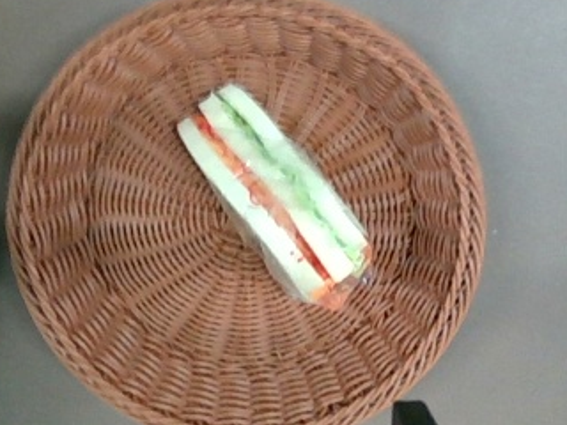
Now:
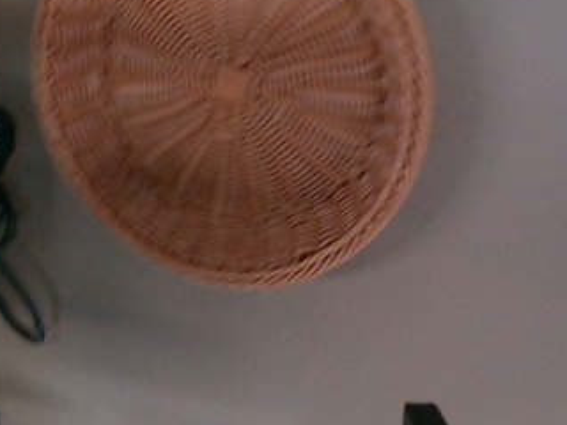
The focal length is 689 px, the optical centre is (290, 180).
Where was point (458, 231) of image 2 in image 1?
[477, 365]
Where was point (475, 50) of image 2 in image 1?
[501, 182]
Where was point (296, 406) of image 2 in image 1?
out of view
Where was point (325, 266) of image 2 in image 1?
[359, 417]
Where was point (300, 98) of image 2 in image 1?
hidden
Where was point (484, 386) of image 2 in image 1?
out of view
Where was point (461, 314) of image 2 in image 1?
out of view
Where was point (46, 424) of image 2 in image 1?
out of view
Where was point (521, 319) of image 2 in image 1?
out of view
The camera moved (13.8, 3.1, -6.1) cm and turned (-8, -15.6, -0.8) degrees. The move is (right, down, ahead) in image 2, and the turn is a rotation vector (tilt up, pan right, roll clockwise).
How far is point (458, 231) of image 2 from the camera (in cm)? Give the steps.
Same point in image 1: (477, 365)
Lens distortion: small
With the camera's turn undone = (477, 365) rotated by (8, 15.6, 0.8) degrees = (689, 284)
Parallax in x = 689 - 458 = 231 px
Pixels from centre = 689 - 290 = 399 px
Depth = (focal length * move right - pixels from centre * move ahead) / parallax = (689 * 13.8 - 399 * (-6.1)) / 231 = (9508.2 - (-2433.9)) / 231 = 11942.1 / 231 = 51.7 cm
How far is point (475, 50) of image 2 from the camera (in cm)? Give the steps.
Same point in image 1: (501, 182)
Lens distortion: small
With the camera's turn undone = (501, 182) rotated by (8, 15.6, 0.8) degrees = (736, 83)
Parallax in x = 736 - 475 = 261 px
Pixels from centre = 736 - 290 = 446 px
Depth = (focal length * move right - pixels from centre * move ahead) / parallax = (689 * 13.8 - 446 * (-6.1)) / 261 = (9508.2 - (-2720.6)) / 261 = 12228.8 / 261 = 46.9 cm
